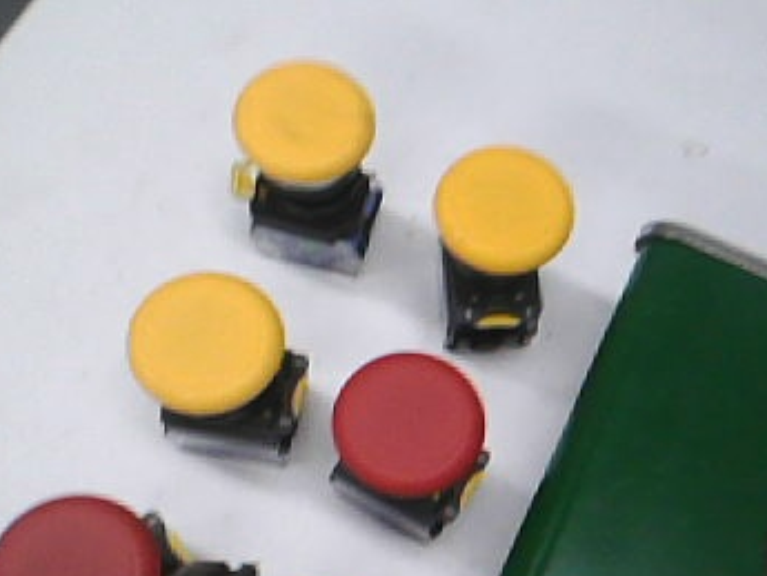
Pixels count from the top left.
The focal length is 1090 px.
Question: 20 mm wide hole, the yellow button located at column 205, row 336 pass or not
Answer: no

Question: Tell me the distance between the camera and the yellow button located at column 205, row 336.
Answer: about 273 mm

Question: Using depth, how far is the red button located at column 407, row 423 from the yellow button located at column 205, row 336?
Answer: about 55 mm

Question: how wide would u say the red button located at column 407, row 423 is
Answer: about 37 mm

